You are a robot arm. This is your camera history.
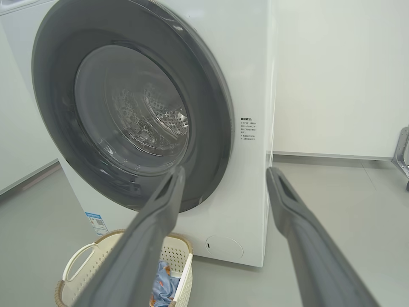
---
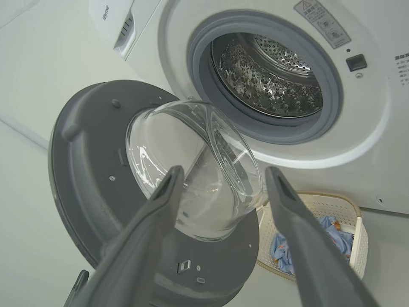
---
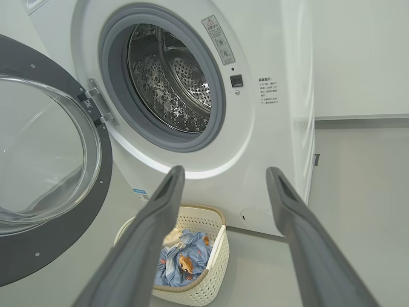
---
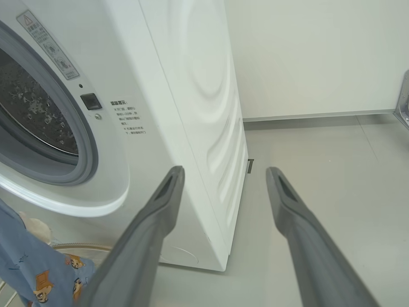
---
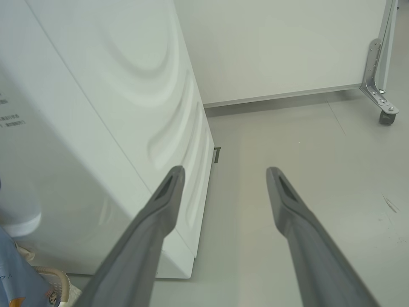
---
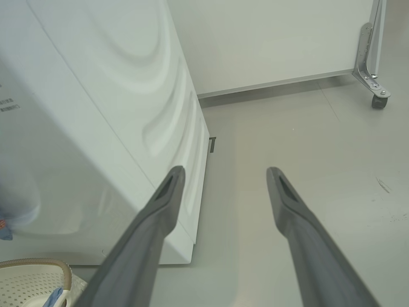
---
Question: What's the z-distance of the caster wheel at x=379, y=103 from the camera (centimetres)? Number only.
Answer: 62.5

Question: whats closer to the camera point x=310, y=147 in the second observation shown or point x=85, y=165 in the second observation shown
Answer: point x=85, y=165 in the second observation shown

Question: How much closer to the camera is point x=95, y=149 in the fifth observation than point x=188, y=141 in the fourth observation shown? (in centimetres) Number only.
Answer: 9.6

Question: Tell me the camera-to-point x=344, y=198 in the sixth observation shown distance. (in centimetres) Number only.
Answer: 46.6

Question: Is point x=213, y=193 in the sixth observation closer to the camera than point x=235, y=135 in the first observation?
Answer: No.

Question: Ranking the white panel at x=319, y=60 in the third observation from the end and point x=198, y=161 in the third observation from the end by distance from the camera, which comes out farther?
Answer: white panel at x=319, y=60 in the third observation from the end

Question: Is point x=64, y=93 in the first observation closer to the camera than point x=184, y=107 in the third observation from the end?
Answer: No.

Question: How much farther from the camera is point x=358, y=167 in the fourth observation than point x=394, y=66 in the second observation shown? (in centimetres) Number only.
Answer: 41.8

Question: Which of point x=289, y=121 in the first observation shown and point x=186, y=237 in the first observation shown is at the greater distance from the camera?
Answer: point x=289, y=121 in the first observation shown

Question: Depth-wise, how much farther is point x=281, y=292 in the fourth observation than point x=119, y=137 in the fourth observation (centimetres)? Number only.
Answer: 16.5

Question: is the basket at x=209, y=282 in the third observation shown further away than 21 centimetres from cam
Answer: Yes.

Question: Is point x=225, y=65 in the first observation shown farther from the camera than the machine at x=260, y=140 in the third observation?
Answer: No.

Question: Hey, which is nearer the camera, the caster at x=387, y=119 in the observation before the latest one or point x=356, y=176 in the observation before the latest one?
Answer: point x=356, y=176 in the observation before the latest one

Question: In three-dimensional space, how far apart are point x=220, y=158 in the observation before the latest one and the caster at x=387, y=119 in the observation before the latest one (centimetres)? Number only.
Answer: 53.9

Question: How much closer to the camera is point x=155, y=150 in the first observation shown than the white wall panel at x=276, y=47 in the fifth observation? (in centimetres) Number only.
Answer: 14.2

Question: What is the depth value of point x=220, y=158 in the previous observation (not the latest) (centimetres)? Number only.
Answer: 70.5

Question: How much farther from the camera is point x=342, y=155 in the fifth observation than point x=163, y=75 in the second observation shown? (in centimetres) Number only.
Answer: 10.3

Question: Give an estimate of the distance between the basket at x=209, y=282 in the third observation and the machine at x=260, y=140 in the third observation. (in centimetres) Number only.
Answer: 31.6

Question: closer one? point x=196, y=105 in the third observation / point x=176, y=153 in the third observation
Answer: point x=176, y=153 in the third observation

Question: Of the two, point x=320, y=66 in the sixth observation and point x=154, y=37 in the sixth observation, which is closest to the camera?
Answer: point x=154, y=37 in the sixth observation

